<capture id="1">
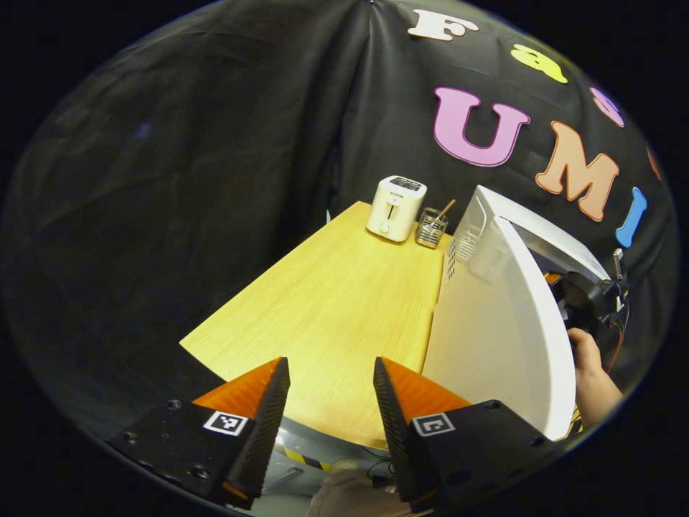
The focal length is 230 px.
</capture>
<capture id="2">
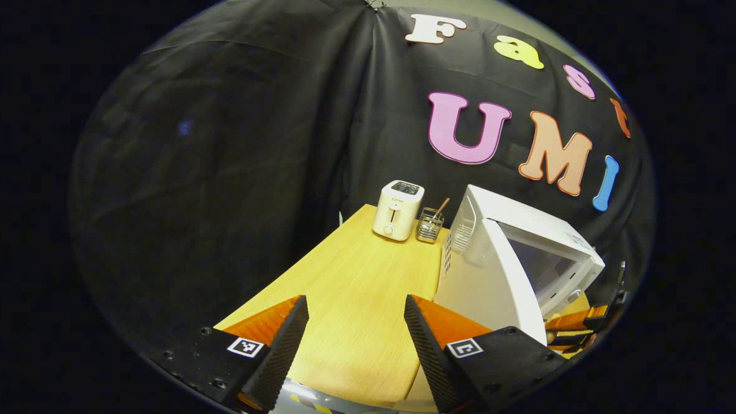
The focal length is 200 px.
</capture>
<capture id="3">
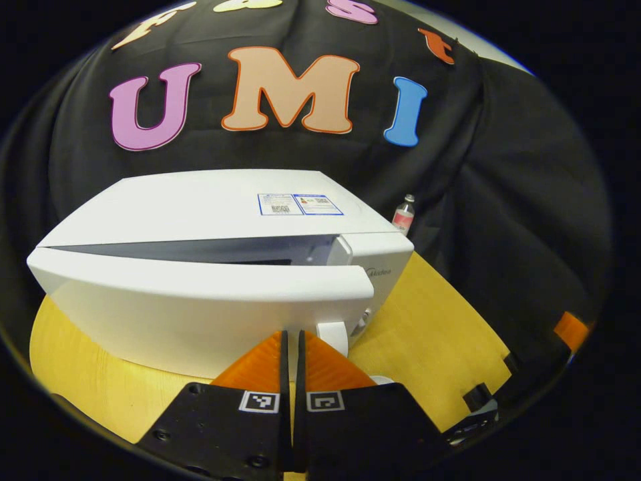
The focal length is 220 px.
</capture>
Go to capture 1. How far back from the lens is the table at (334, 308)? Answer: It's about 373 mm away.
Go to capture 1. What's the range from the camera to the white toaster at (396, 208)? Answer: I'd estimate 571 mm.
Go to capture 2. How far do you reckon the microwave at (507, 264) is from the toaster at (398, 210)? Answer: I'd say 409 mm.
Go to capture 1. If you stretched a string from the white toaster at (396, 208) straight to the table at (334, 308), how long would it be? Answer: I get 347 mm.
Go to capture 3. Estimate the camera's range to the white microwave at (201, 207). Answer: The white microwave at (201, 207) sits about 182 mm away.
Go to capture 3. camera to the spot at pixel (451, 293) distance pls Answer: Roughly 472 mm.
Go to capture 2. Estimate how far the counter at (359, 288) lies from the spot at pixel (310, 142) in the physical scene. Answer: Roughly 503 mm in a straight line.
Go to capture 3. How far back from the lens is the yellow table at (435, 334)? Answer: The yellow table at (435, 334) sits about 357 mm away.
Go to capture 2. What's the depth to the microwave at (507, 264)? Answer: The depth is 185 mm.
